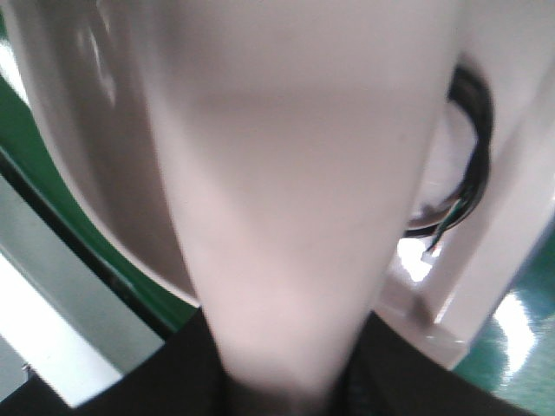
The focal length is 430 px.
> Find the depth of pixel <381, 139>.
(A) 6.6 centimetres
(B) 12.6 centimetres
A
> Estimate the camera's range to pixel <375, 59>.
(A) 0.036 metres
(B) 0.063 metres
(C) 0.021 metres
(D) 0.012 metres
B
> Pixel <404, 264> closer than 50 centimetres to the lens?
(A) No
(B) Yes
B
